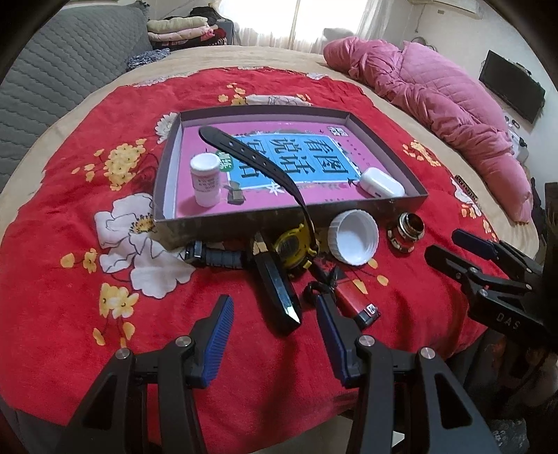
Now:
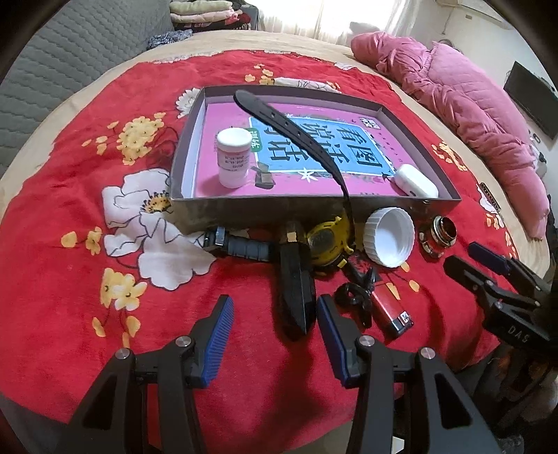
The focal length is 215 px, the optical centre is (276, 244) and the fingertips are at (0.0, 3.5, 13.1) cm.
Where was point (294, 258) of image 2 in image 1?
[268, 264]
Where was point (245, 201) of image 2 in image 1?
[219, 218]
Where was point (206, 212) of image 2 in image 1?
[185, 229]
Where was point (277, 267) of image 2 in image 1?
[255, 272]
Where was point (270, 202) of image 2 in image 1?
[240, 217]
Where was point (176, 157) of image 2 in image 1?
[157, 182]
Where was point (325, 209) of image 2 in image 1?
[291, 218]
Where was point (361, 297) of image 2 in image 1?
[328, 294]
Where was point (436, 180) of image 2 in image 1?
[403, 179]
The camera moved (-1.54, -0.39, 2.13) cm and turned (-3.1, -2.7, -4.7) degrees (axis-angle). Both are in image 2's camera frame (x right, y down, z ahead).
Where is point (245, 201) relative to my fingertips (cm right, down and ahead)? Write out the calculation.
Same point in image 1: (219, 218)
Lens distortion: too large to triangulate
Depth ≈ 13.7 cm
Right of the camera = (x - centre x) · depth / focal length = (245 - 276) · 13.7 / 215 = -2.0 cm
Down from the camera = (y - centre y) · depth / focal length = (201 - 244) · 13.7 / 215 = -2.7 cm
From the fingertips = (right, down, depth) - fingertips = (-2.0, -2.7, 13.7) - (0.0, 3.5, 13.1) = (-2.0, -6.2, 0.6) cm
Would closing now pinch that exact spot? no
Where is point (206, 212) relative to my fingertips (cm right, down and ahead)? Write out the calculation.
Same point in image 1: (185, 229)
Lens distortion: small
Without the rotation = (185, 229) rotated by (3.1, 2.7, 4.7) degrees = (198, 211)
Parallax in x = 198 - 206 = -8 px, too small to triangulate
Depth ≈ 14.0 cm
Right of the camera ≈ -4.8 cm
Down from the camera ≈ -2.2 cm
From the fingertips = (right, down, depth) - fingertips = (-4.8, -2.2, 14.0) - (0.0, 3.5, 13.1) = (-4.8, -5.7, 0.9) cm
Would closing now pinch that exact spot? no
